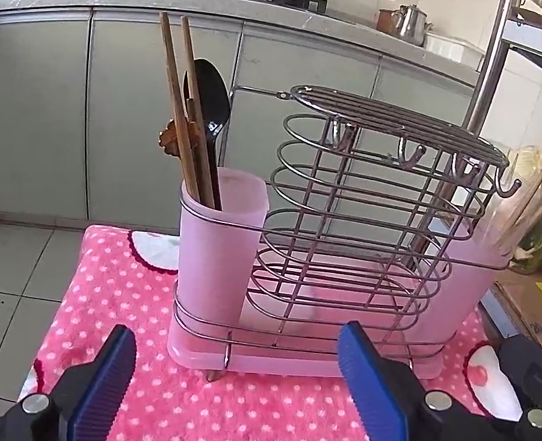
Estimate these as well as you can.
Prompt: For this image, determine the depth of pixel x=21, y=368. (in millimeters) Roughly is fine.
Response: 675 mm

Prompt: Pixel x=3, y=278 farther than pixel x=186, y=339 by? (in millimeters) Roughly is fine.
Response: 586 mm

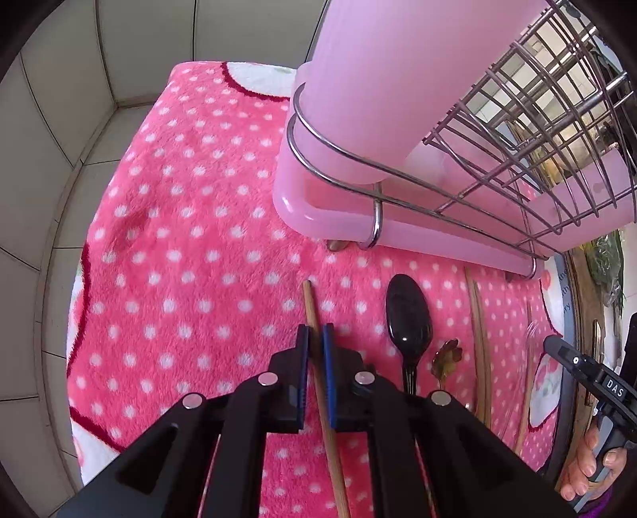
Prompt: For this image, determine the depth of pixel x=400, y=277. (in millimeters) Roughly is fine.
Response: 152 mm

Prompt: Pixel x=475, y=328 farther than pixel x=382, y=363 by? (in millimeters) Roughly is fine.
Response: 24 mm

